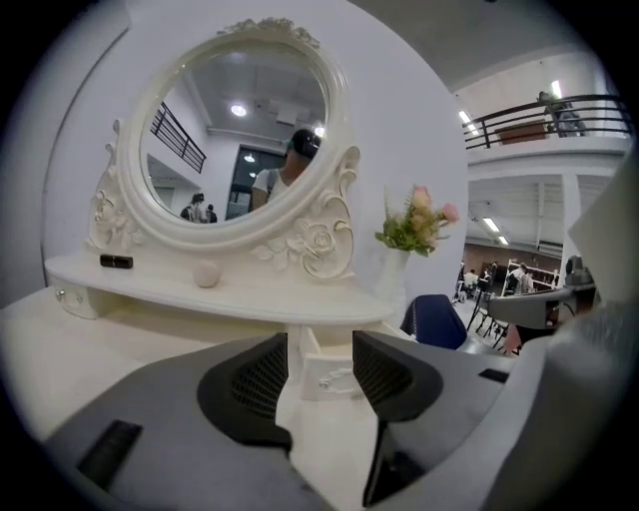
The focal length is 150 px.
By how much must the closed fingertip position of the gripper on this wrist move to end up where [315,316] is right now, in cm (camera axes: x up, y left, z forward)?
(-3.1, 1.5, 8.6)

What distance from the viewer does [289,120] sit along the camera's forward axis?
28.4cm

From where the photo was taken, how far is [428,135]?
41.5 centimetres

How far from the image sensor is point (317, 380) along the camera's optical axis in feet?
0.45

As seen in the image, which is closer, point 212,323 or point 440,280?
point 212,323

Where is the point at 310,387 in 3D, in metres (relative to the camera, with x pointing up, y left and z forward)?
(-0.152, 0.011, 0.139)

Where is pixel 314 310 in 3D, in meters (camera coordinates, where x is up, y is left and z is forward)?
(-0.081, 0.009, 0.211)

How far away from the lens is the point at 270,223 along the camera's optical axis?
268mm

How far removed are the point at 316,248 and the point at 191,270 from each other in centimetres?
23.9

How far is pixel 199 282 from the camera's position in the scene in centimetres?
19.3

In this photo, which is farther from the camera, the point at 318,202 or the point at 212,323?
the point at 318,202

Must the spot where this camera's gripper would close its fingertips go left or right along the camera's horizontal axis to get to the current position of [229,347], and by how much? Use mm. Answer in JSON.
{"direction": "left", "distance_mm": 58}

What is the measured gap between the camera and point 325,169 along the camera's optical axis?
0.28 metres

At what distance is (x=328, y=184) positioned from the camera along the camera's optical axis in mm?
299

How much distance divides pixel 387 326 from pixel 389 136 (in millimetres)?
500

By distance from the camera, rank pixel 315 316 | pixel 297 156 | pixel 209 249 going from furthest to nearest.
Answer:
pixel 297 156
pixel 209 249
pixel 315 316

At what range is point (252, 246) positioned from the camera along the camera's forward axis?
272 mm

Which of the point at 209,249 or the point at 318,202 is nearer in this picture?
the point at 209,249

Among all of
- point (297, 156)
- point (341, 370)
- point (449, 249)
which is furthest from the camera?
point (449, 249)

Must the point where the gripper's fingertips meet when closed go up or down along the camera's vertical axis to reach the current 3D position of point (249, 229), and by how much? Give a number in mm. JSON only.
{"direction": "up", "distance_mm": 101}

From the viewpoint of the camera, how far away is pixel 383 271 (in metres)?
0.33

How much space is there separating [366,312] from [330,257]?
146mm

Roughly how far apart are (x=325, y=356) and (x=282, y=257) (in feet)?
0.68

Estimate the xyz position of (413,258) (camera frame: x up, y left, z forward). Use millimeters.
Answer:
(-13, -318, 462)

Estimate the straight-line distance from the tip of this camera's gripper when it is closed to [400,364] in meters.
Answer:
0.07

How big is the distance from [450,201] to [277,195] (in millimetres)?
694

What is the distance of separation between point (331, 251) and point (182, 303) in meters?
0.28
